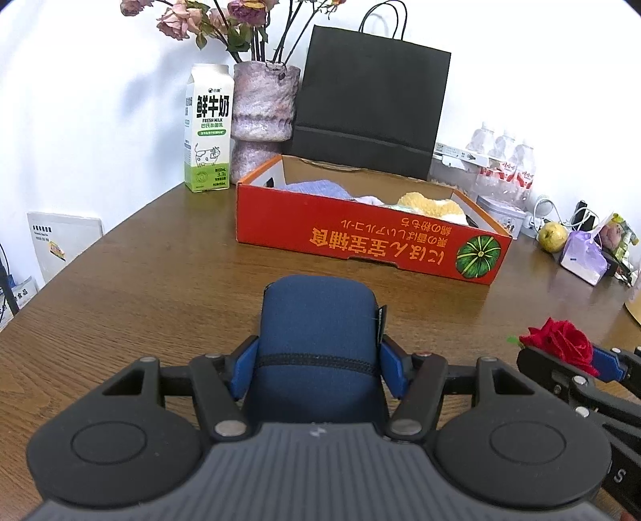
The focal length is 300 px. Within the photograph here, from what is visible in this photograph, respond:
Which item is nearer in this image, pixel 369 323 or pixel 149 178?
pixel 369 323

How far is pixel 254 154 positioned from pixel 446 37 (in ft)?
1.628

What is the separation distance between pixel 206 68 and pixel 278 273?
1.317ft

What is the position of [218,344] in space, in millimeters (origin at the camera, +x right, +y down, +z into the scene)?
(-73, 56, 205)

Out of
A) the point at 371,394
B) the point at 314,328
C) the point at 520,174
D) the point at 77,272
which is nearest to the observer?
the point at 371,394

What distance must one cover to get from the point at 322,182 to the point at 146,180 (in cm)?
50.4

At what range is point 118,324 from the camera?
19.9 cm

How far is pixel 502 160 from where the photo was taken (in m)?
0.561

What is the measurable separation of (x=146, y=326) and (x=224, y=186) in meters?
0.374

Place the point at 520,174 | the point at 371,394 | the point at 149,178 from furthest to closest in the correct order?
the point at 149,178 > the point at 520,174 > the point at 371,394

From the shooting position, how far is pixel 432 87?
430mm

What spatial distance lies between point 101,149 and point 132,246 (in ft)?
1.811

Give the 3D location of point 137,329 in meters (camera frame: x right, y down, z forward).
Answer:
(-0.142, 0.049, 0.200)

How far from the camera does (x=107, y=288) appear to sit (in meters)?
0.233

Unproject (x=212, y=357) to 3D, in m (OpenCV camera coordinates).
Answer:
(-0.038, 0.032, 0.099)

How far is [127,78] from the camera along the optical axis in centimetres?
51.5

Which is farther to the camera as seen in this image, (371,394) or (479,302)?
(479,302)

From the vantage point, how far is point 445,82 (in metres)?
0.419

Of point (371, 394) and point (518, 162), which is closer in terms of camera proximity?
point (371, 394)

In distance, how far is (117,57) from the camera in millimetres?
480

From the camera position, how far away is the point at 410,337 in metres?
0.241

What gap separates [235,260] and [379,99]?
0.376m

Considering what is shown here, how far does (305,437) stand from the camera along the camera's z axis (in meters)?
0.056
